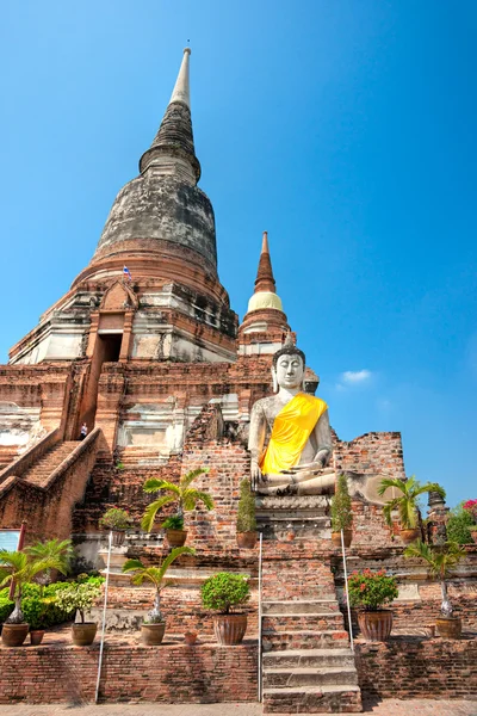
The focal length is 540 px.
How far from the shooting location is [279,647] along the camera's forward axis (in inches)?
244

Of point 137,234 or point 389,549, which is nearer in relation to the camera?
point 389,549

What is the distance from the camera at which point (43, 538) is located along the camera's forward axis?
418 inches

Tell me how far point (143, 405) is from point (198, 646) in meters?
10.2

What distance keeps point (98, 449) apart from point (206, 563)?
24.8 feet

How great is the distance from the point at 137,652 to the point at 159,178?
23652 millimetres

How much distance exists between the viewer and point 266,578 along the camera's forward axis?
289 inches

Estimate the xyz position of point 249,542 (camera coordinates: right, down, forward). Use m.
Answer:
(0.17, 2.84, 8.36)

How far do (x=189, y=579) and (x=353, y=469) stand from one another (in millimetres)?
4178

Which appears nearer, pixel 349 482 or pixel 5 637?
pixel 5 637

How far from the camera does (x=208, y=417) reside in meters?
12.2

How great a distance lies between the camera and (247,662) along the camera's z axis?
6070mm

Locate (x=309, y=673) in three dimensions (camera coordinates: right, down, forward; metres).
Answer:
(0.75, 3.32, 5.71)

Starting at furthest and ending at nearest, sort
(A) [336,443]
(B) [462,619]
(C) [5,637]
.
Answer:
(A) [336,443] → (B) [462,619] → (C) [5,637]

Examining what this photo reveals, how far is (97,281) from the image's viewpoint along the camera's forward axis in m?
21.3

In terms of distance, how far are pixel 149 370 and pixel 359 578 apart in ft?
34.8

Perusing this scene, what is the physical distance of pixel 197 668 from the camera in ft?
19.7

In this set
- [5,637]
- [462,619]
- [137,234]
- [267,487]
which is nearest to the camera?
[5,637]

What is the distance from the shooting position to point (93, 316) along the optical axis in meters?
19.0

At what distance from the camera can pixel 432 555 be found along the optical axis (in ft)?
24.5

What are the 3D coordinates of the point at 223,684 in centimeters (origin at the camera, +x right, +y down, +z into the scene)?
(-16, 360, 598)

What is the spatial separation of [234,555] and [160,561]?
3.61 ft
